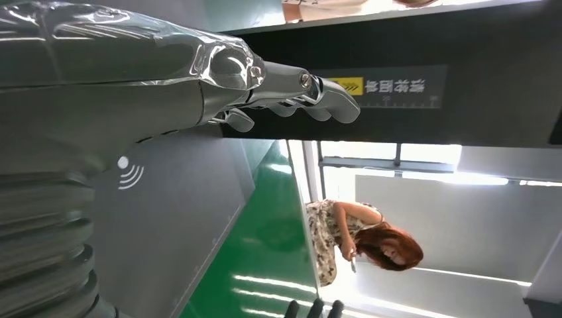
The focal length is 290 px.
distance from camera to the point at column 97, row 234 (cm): 26
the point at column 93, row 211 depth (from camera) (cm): 26
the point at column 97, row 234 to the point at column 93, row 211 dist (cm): 2
